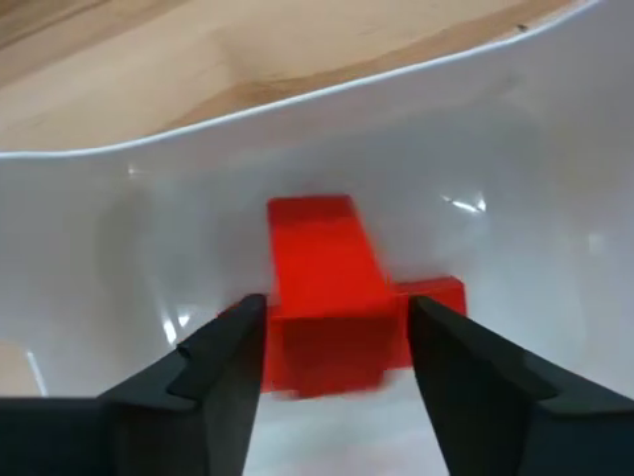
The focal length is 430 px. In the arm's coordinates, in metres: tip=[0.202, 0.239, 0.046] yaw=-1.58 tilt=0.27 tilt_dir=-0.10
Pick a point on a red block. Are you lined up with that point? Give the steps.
Red block: pixel (322, 286)
Where the gripper would land: (345, 316)
Error right in the image ≈ -0.005 m
Error up in the image ≈ 0.008 m
Image right, in the arm's axes = (cos(yaw), sin(yaw)) = (cos(-1.58), sin(-1.58)) = (-0.009, -1.000)
Image up, in the arm's axes = (-sin(yaw), cos(yaw)) = (1.000, -0.009)
Move = error right × image right + error up × image up = -0.005 × (-0.009, -1.000) + 0.008 × (1.000, -0.009) = (0.008, 0.005) m
Target = tip + move = (0.202, 0.239) + (0.008, 0.005) = (0.210, 0.244) m
Length of the move = √(0.008² + 0.005²) = 0.009 m
Lined up (within 0.02 m)? 0.009 < 0.02, so yes
